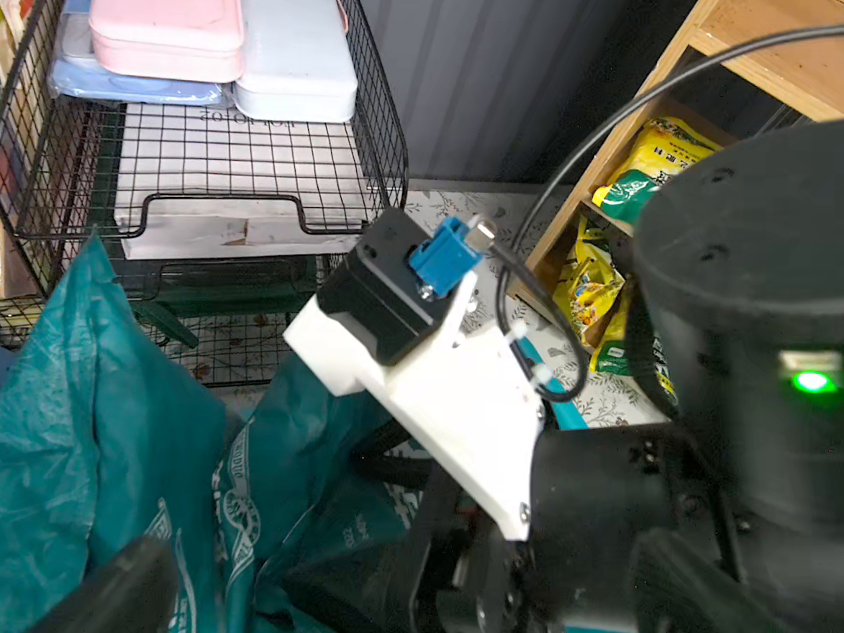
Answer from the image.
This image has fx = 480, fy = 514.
Question: I'm aiming for the teal bag seen at (x=97, y=443): left or right from here?
A. right
B. left
Answer: B

Question: how far till the fingertips are even with the teal bag seen at (x=97, y=443)
A. 1.8 inches
B. 2.9 inches
Answer: B

